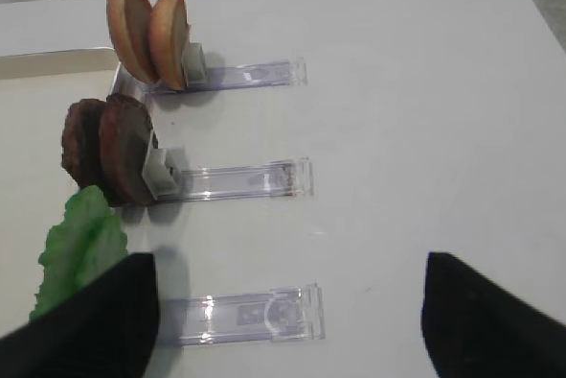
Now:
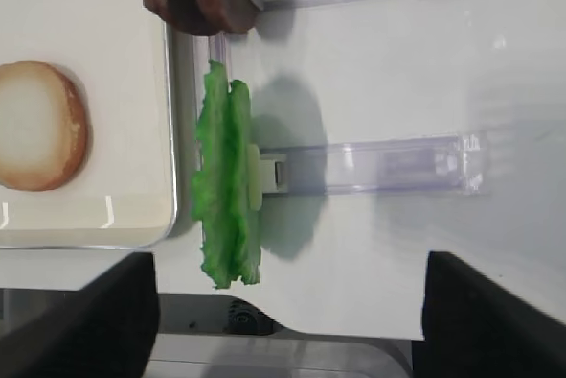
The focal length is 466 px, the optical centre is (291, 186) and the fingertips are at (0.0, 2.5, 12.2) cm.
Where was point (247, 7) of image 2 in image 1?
[142, 188]
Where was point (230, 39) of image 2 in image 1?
[126, 221]
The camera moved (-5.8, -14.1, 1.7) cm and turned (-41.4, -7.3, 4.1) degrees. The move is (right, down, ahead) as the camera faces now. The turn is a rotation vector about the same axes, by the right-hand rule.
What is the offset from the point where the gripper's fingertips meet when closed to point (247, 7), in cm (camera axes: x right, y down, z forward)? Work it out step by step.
Match in image 1: (142, 188)
Lens distortion: small
Without the rotation = (142, 188) rotated by (41.4, 7.3, -4.1) degrees = (159, -199)
Disparity in y = -199 - 7 = -206 px
Pixels from centre = -199 - 186 = -385 px
Depth = (focal length · move down - pixels from centre · move ahead) / disparity = (466 · (-14.1) - (-385) · 1.7) / (-206) = (-6570.6 - (-654.5)) / (-206) = -5916.1 / (-206) = 28.7 cm
Right of the camera = (x - centre x) · depth / focal length = (247 - 291) · 28.7 / 466 = -2.7 cm
Down from the camera = (y - centre y) · depth / focal length = (7 - 186) · 28.7 / 466 = -11.0 cm
From the fingertips = (right, down, depth) - fingertips = (-2.7, -11.0, 28.7) - (0.0, 2.5, 12.2) = (-2.7, -13.5, 16.5) cm
Between the fingers? no
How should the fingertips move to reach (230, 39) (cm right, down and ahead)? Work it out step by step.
Match in image 1: (126, 221)
Lens distortion: small
Without the rotation = (126, 221) rotated by (41.4, 7.3, -4.1) degrees = (152, -146)
Disparity in y = -146 - 39 = -185 px
Pixels from centre = -146 - 186 = -332 px
Depth = (focal length · move down - pixels from centre · move ahead) / disparity = (466 · (-14.1) - (-332) · 1.7) / (-185) = (-6570.6 - (-564.4)) / (-185) = -6006.2 / (-185) = 32.5 cm
Right of the camera = (x - centre x) · depth / focal length = (230 - 291) · 32.5 / 466 = -4.3 cm
Down from the camera = (y - centre y) · depth / focal length = (39 - 186) · 32.5 / 466 = -10.3 cm
From the fingertips = (right, down, depth) - fingertips = (-4.3, -10.3, 32.5) - (0.0, 2.5, 12.2) = (-4.3, -12.8, 20.3) cm
Between the fingers? no
